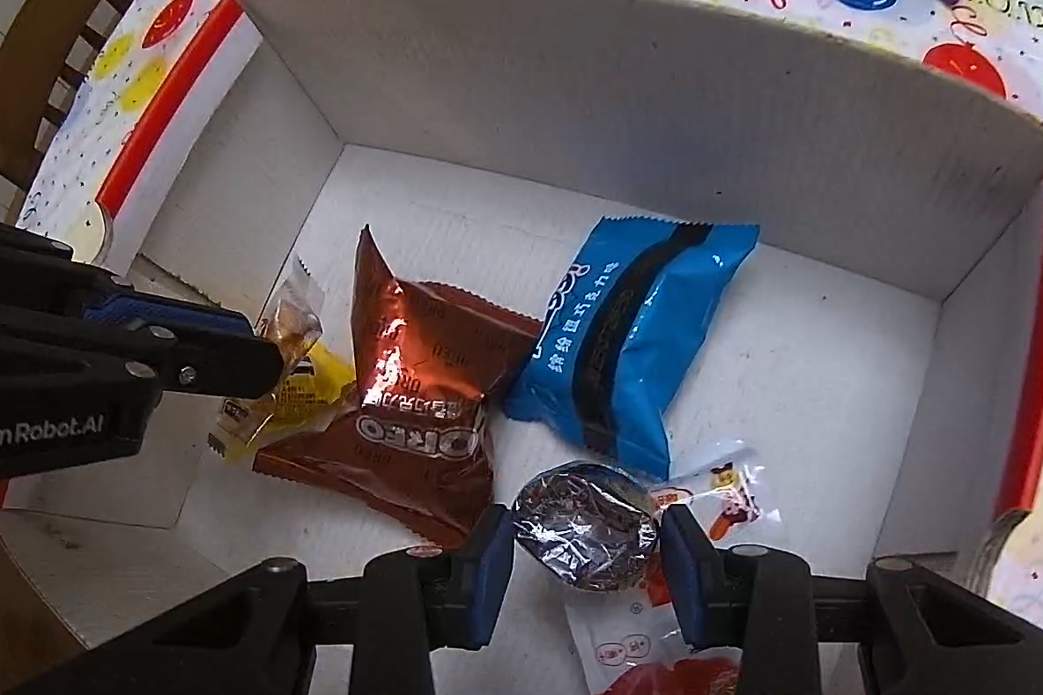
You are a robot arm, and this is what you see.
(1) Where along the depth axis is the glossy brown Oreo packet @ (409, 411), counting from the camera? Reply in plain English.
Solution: That's 19.2 cm.
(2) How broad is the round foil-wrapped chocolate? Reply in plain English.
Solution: Something like 3.1 cm.
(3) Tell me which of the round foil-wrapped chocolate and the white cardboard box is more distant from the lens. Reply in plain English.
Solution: It would be the white cardboard box.
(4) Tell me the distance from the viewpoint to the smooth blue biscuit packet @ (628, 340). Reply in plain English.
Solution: It's about 19.9 cm away.
